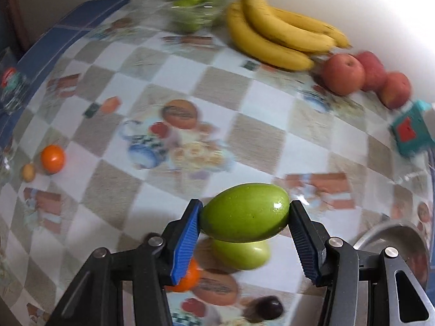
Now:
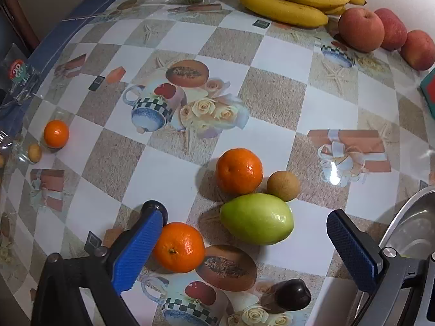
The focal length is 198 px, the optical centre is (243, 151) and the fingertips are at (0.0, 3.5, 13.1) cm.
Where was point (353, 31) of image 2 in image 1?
[334, 77]
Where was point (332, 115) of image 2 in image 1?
[307, 160]
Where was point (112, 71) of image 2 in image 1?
[108, 100]
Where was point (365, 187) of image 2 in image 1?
[330, 221]
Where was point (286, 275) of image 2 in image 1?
[264, 292]
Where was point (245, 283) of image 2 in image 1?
[230, 298]
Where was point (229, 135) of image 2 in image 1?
[218, 178]
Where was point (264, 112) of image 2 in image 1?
[248, 158]
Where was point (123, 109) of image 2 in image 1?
[120, 143]
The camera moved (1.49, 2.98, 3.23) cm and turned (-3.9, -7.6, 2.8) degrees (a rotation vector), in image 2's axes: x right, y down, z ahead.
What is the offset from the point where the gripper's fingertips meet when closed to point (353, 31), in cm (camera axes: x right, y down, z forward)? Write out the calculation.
Match in image 1: (334, 77)
Lens distortion: too large to triangulate
Depth by eye ≈ 20.8 cm
Right of the camera ≈ 15.5 cm
Down from the camera ≈ -16.9 cm
From the fingertips = (right, down, depth) − fingertips = (15.5, -16.9, 20.8) − (0.0, 3.5, 13.1) = (15.5, -20.4, 7.7) cm
Between the fingers? no
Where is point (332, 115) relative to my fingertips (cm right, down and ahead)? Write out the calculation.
Match in image 1: (307, 160)
Lens distortion: too large to triangulate
Depth by eye ≈ 19.5 cm
Right of the camera ≈ 9.6 cm
Down from the camera ≈ -3.9 cm
From the fingertips = (right, down, depth) − fingertips = (9.6, -3.9, 19.5) − (0.0, 3.5, 13.1) = (9.6, -7.4, 6.4) cm
Between the fingers? no
